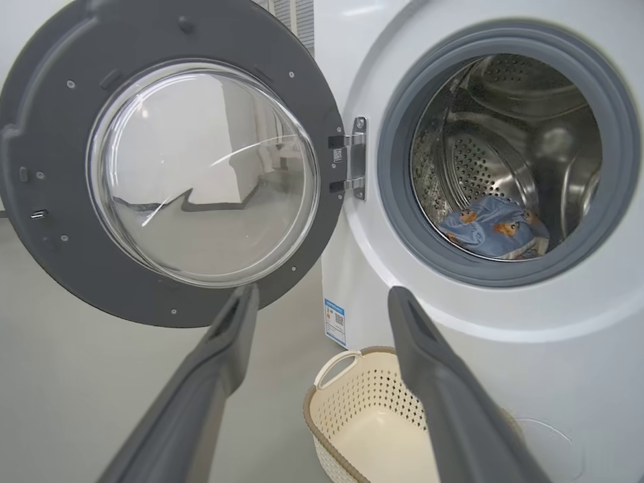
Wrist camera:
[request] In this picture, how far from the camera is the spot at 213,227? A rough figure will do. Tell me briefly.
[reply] I'd say 43 cm.
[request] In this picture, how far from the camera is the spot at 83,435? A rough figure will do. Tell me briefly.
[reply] I'd say 57 cm.
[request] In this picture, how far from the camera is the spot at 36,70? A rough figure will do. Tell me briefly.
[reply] I'd say 31 cm.
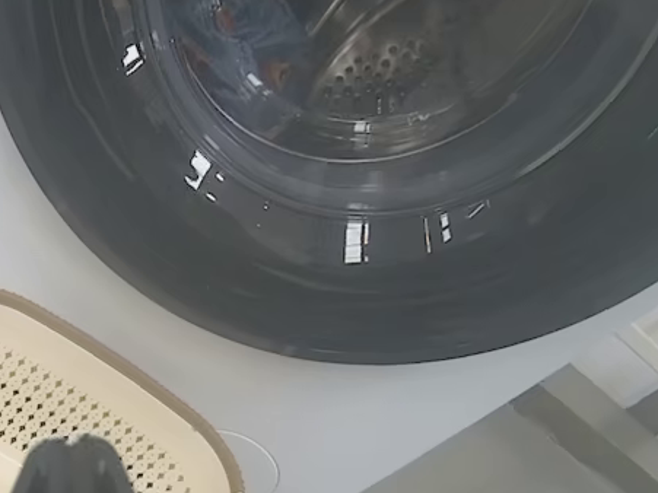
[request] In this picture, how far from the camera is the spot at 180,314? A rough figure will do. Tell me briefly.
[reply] I'd say 51 cm.
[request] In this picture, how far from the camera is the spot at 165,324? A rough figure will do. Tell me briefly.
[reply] I'd say 56 cm.
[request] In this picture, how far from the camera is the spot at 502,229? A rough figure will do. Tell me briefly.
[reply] I'd say 49 cm.
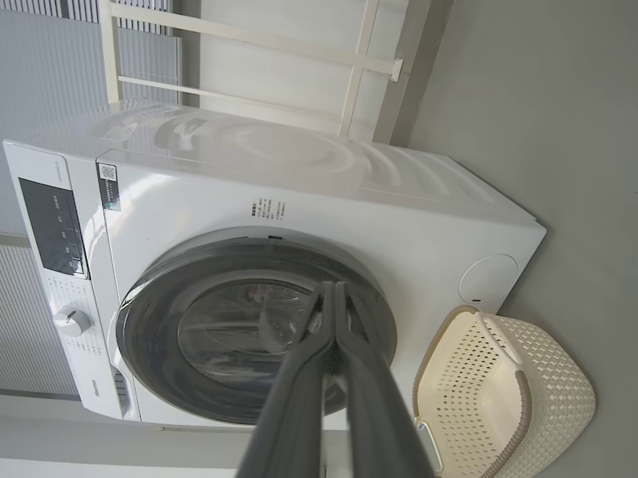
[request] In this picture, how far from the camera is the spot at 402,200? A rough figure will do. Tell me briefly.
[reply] I'd say 49 cm.
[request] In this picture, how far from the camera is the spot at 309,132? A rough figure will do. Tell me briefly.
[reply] I'd say 69 cm.
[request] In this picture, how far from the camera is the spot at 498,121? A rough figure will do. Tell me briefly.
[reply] I'd say 70 cm.
